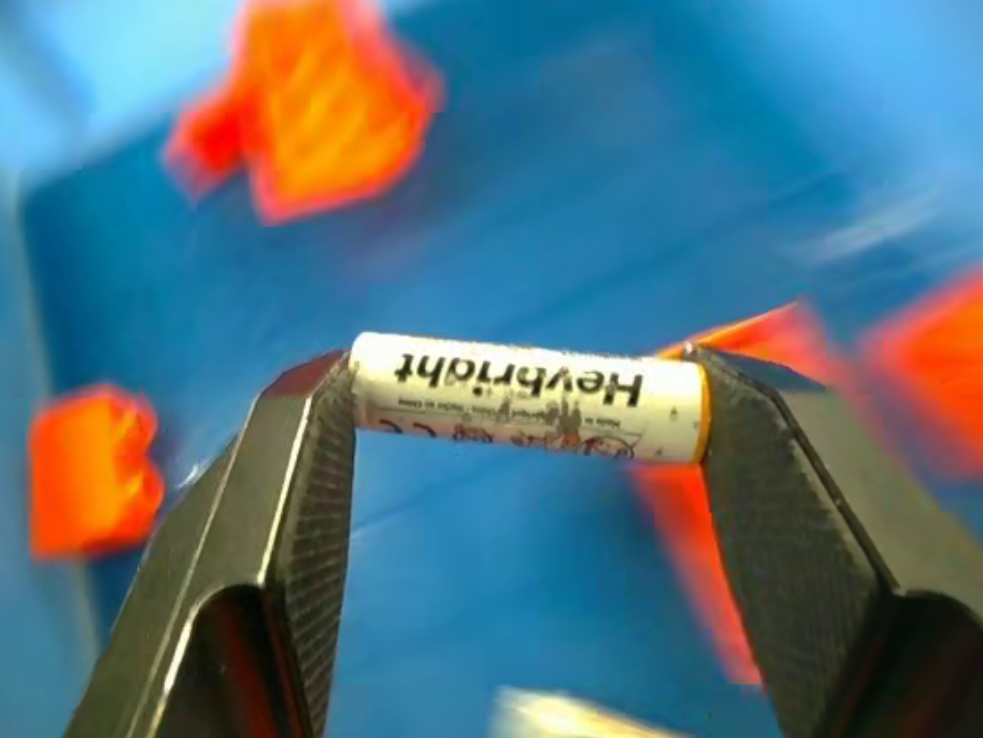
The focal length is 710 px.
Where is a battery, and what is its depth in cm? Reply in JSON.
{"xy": [601, 406], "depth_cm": 9.2}
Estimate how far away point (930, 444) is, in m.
0.12
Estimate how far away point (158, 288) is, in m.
0.17
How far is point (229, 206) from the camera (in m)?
0.18
